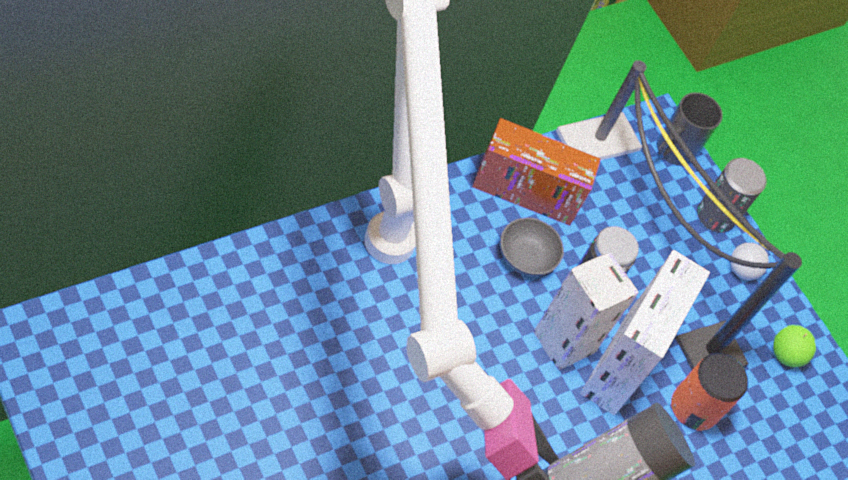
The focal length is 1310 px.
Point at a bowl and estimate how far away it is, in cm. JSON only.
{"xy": [531, 246], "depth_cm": 197.2}
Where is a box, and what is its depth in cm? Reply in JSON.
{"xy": [645, 333], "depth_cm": 171.1}
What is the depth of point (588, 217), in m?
2.03
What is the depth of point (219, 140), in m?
2.12
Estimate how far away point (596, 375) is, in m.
1.81
